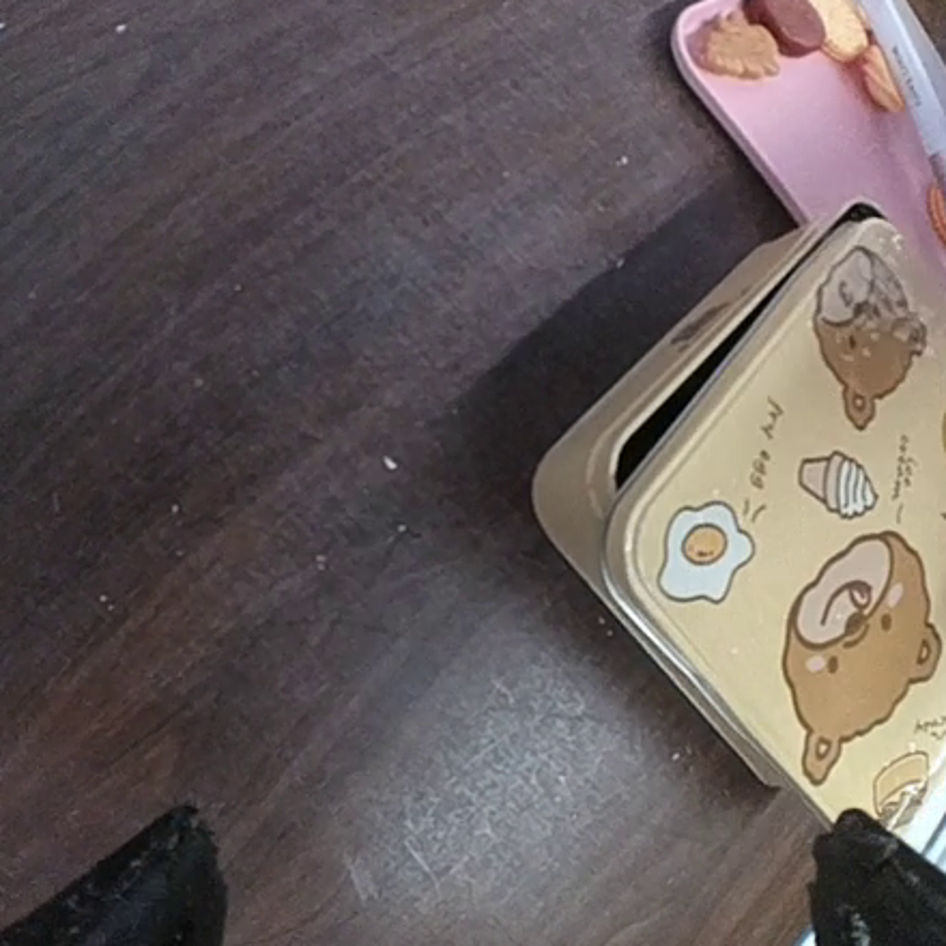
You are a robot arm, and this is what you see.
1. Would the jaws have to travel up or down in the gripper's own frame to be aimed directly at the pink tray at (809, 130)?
up
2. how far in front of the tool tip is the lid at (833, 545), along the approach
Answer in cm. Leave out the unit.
13
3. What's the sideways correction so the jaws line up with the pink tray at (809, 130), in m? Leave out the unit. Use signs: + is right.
+0.15
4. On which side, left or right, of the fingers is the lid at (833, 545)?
right
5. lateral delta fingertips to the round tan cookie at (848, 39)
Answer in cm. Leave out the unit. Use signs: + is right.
+19
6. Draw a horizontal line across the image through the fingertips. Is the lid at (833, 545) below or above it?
Above
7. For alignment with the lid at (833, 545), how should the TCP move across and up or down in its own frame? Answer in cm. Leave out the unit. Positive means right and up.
(+10, -2)
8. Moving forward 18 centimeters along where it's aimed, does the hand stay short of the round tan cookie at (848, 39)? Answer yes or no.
Yes
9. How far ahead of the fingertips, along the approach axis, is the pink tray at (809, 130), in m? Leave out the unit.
0.30
